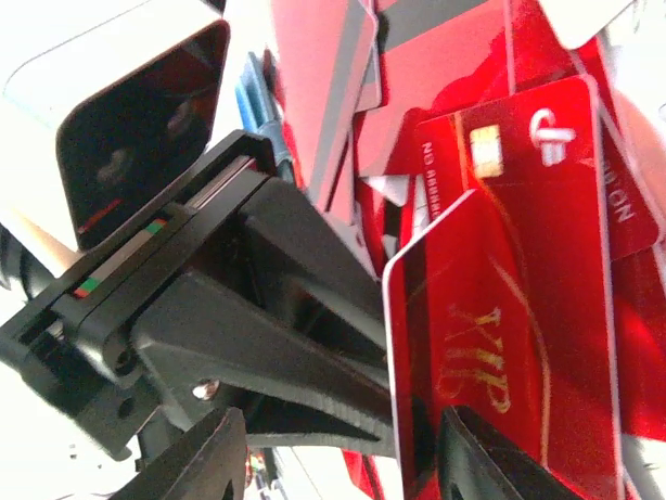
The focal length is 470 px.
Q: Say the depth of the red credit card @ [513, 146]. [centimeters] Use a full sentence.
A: The estimated depth of the red credit card @ [513, 146] from the camera is 9.9 cm.
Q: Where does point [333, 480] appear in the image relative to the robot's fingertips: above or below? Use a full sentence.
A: In the image, point [333, 480] is below the robot's fingertips.
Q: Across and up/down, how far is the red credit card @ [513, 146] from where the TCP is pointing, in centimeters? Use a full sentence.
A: For the TCP to aim directly at the red credit card @ [513, 146], the required in-plane correction is 3.5 cm to the right and 5.2 cm up.
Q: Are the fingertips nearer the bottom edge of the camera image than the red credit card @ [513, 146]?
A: Yes.
